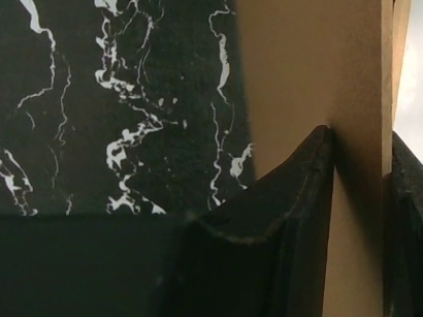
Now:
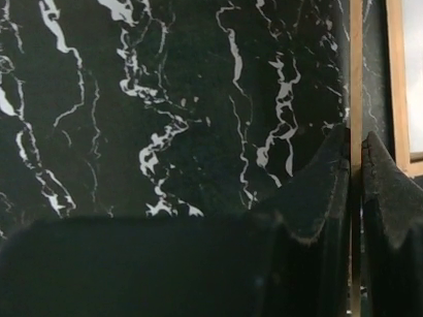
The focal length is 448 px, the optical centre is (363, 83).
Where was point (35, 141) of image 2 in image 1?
out of view
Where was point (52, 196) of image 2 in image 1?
[8, 177]
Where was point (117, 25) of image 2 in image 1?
[99, 12]
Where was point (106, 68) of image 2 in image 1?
[82, 55]
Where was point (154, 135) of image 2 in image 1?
[125, 131]
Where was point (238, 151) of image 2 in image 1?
[212, 158]
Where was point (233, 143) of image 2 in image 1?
[208, 149]
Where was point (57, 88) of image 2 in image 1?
[25, 68]
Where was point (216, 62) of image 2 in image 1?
[202, 66]
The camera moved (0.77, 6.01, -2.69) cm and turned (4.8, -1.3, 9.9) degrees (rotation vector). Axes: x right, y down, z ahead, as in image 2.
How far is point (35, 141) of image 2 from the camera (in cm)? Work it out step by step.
In image 1: out of view, so can't triangulate
Depth by eye ≈ 39.3 cm
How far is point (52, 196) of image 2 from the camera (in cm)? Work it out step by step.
In image 1: (8, 177)
Lens distortion: too large to triangulate
Depth by eye ≈ 40.8 cm
